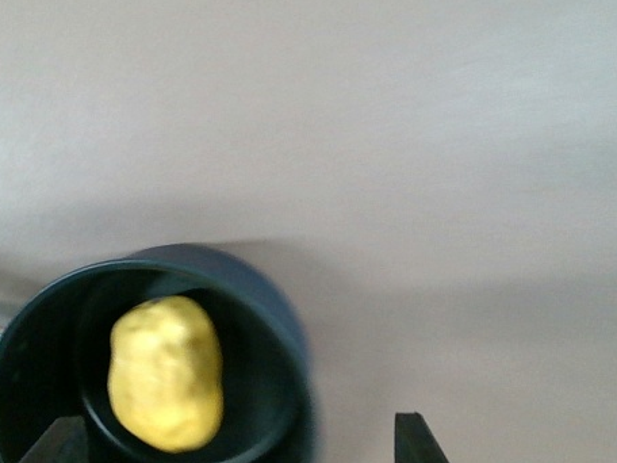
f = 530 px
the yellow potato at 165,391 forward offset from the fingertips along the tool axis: 118 millimeters
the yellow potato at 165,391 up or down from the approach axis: Down
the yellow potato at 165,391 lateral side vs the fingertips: Left
